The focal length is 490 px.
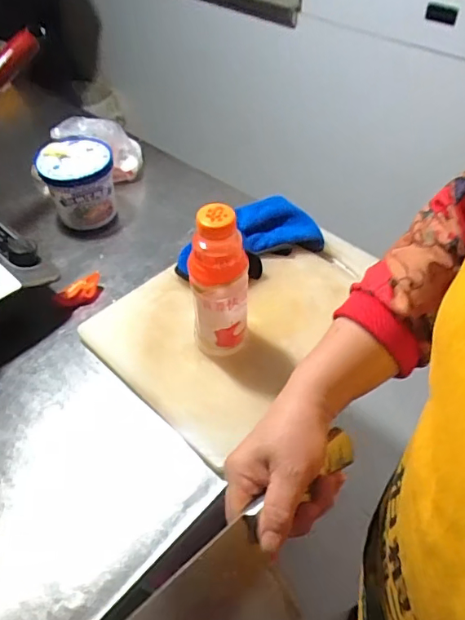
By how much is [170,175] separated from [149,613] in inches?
29.88

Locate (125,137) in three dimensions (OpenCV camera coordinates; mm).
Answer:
(-196, -315, 898)

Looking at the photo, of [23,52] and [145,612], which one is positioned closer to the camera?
[145,612]

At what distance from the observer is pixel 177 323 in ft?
2.164

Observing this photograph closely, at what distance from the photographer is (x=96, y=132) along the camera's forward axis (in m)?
0.841

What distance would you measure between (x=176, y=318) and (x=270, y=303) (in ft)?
0.428

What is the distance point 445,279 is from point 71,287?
502 millimetres

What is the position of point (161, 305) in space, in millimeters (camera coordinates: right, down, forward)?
(-98, -6, 678)

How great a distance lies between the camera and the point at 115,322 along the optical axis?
25.80 inches

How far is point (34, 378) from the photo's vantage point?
0.621 metres

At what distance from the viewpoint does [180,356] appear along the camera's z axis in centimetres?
62.2

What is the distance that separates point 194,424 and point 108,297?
259 millimetres

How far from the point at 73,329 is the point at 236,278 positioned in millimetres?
268

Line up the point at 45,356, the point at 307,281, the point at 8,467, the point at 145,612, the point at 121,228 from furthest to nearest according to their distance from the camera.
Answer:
the point at 121,228, the point at 307,281, the point at 45,356, the point at 8,467, the point at 145,612

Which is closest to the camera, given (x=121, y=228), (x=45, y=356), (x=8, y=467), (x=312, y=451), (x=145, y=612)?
(x=145, y=612)

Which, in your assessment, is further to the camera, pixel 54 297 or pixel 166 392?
pixel 54 297

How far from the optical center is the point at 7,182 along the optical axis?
101.7 cm

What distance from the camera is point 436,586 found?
256 mm

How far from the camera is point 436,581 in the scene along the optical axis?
0.256m

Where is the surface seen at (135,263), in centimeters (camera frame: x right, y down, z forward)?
(-14.9, -7.2, 76.1)

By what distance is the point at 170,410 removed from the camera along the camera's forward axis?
568 mm

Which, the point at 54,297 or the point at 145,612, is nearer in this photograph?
the point at 145,612

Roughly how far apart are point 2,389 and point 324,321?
0.417 m
